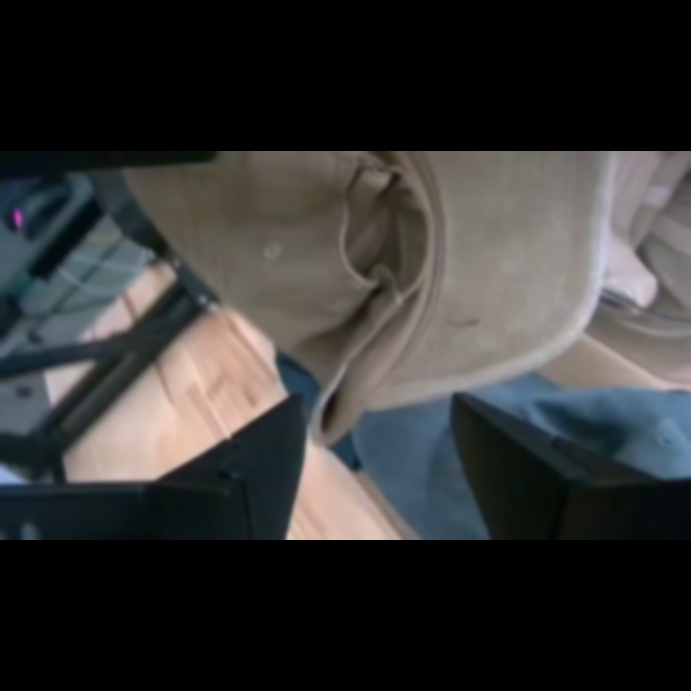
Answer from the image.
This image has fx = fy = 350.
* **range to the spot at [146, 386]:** 0.488 m
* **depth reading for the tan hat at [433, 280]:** 0.169 m
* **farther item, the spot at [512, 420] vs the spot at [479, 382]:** The spot at [479, 382]
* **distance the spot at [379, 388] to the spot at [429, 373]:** 0.028 m
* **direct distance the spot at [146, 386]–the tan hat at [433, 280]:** 0.466 m
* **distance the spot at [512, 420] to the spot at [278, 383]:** 0.339 m
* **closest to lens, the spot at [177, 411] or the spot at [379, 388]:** The spot at [379, 388]
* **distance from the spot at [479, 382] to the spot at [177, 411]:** 0.396 m
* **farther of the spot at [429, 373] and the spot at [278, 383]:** The spot at [278, 383]
